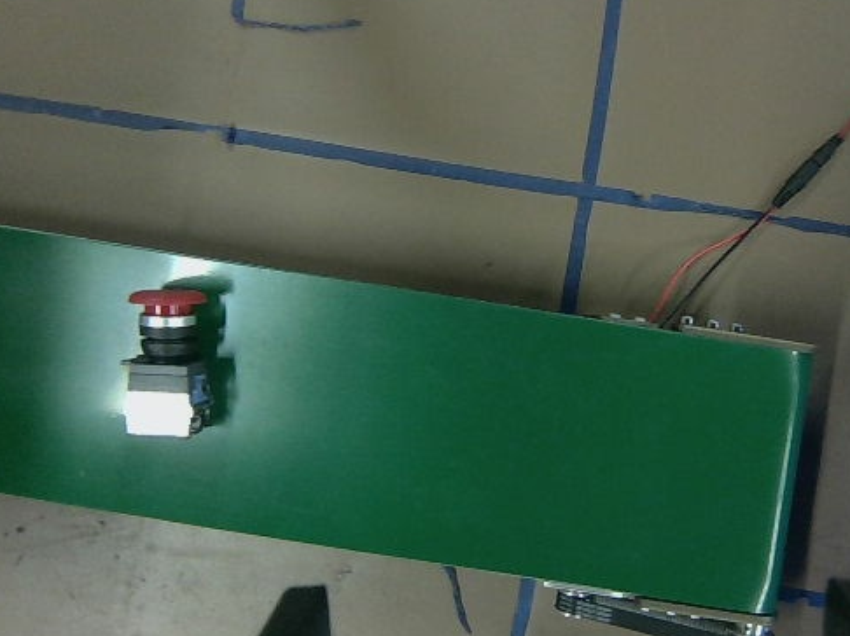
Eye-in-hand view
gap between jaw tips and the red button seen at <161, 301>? It's 34.7 centimetres.
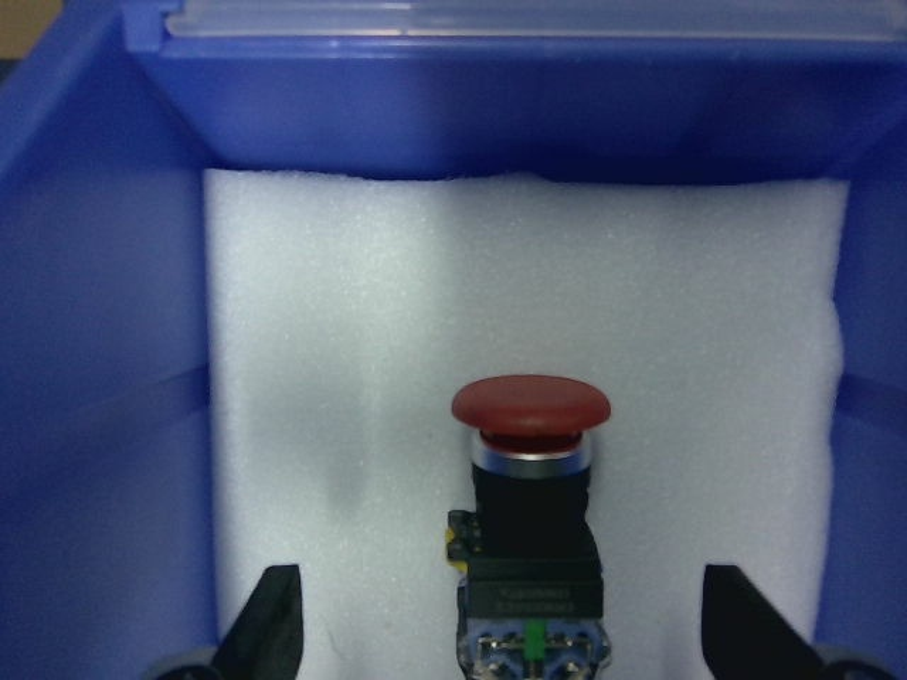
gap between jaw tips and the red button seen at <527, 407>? It's 4.5 centimetres.
